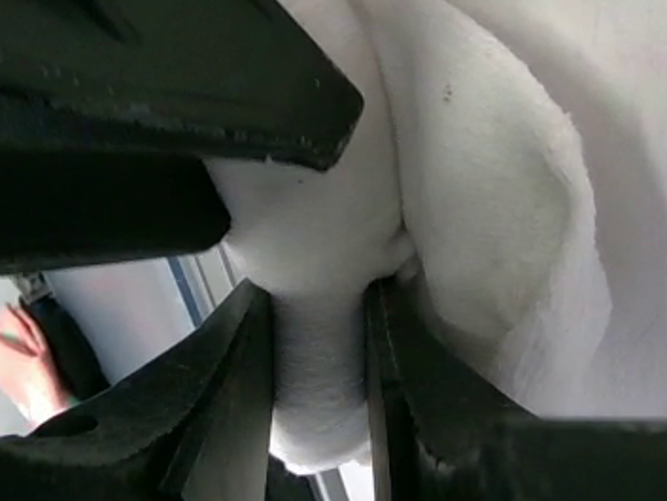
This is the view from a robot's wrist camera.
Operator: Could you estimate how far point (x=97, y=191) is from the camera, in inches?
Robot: About 4.5in.
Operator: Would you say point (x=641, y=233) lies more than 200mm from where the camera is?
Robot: No.
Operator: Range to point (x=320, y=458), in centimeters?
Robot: About 15.3cm.
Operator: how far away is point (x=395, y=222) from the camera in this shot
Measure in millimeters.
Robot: About 128mm.
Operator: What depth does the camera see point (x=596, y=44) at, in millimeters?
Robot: About 93mm.
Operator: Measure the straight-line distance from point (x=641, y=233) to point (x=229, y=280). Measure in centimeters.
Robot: About 18.0cm.
